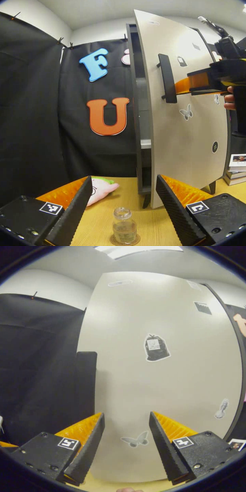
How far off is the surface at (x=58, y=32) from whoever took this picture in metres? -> 1.216
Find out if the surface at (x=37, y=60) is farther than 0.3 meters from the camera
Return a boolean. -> true
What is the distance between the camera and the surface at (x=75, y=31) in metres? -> 1.452
